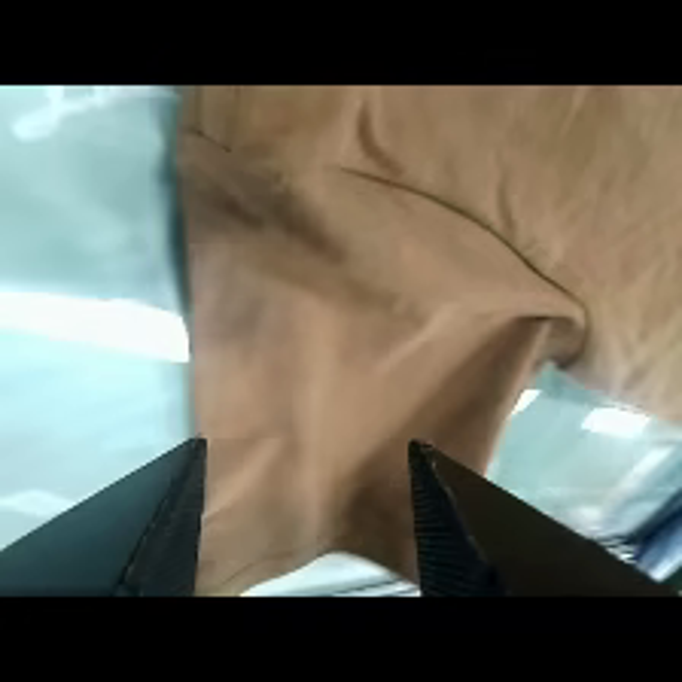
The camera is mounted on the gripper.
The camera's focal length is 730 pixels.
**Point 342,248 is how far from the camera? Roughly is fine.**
21 centimeters

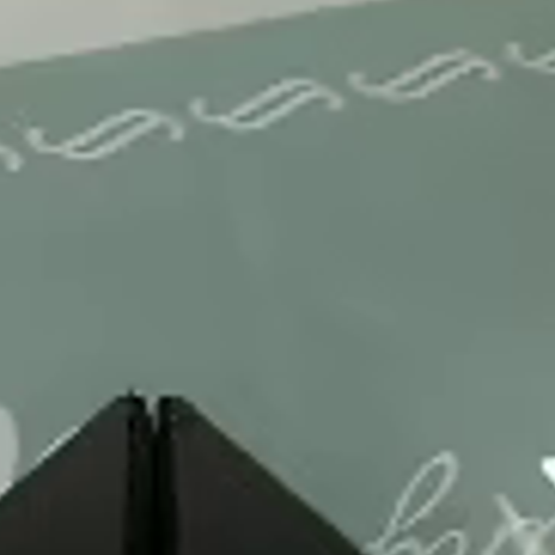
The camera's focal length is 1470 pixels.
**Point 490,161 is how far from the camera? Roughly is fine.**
33 centimeters

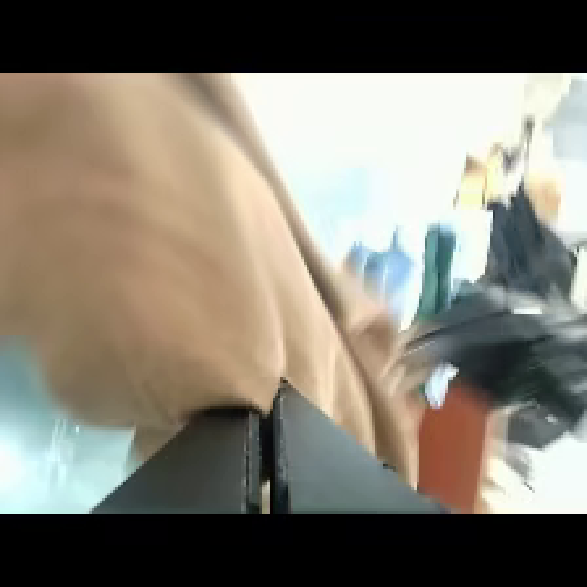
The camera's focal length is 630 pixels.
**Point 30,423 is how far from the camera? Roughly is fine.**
32 centimeters

